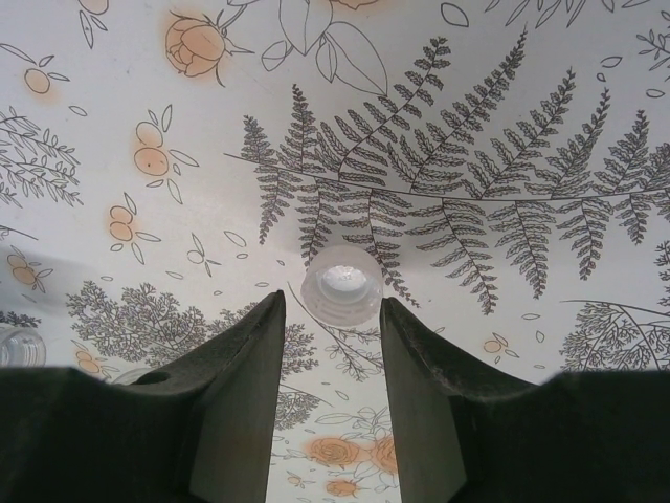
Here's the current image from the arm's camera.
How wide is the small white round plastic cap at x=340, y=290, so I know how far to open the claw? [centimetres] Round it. Approximately 3 centimeters
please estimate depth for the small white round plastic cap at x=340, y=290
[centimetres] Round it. Approximately 16 centimeters
